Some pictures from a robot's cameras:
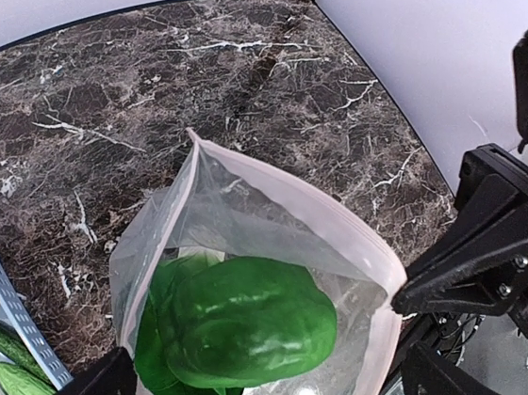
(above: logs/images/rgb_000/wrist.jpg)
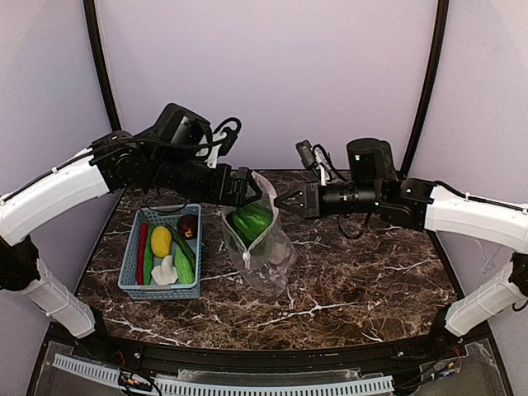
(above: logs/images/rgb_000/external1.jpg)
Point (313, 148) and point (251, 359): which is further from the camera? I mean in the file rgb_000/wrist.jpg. Point (313, 148).
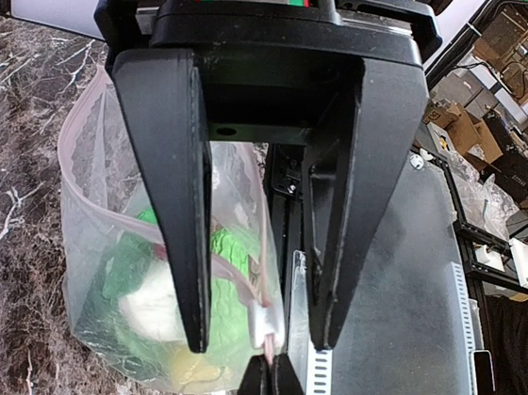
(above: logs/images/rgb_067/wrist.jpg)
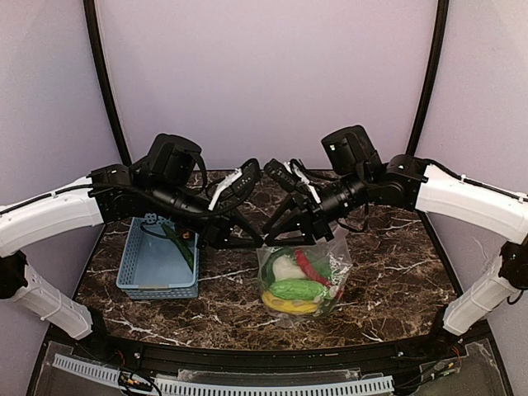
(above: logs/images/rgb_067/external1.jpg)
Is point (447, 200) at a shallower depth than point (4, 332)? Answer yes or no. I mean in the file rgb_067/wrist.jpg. No.
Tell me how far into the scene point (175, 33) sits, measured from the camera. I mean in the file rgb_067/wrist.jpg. 6.9 cm.
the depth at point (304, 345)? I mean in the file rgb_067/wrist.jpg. 39.4 cm.
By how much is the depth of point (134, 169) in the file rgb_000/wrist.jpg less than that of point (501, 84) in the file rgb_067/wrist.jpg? 15.8 cm.
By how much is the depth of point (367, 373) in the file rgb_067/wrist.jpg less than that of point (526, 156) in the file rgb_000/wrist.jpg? 10.6 cm.
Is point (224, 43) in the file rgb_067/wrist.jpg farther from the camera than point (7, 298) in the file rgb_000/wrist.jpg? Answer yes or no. No.
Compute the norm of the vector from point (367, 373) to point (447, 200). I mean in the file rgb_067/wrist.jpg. 54.4 cm.
